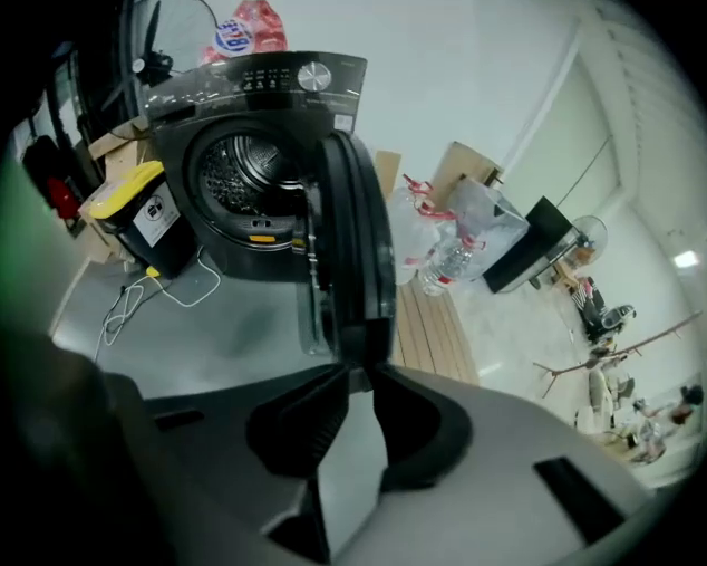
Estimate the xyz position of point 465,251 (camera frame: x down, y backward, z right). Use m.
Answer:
(-0.191, -0.903, 0.685)

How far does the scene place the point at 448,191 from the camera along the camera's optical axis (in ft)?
3.966

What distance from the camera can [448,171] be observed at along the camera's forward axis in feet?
3.507

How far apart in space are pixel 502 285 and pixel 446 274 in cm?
94.1

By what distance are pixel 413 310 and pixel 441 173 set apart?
1089 mm

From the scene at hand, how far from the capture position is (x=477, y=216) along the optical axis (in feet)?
3.190

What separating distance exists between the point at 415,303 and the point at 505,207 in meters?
1.175

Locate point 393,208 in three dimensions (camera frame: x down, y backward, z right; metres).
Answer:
(-0.404, -0.847, 0.212)

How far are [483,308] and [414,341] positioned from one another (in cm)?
95.7

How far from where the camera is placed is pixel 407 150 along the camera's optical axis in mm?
951

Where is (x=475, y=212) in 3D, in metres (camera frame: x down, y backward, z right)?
(-0.506, -0.990, 0.875)

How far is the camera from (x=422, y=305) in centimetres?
109.9

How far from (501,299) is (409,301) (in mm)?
1300

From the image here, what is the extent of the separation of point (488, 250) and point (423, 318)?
79.7 cm

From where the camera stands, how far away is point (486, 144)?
2.759ft

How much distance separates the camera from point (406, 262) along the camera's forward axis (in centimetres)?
95.0

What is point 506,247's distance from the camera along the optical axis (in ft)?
3.519

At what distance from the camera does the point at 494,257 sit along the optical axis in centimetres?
118.6
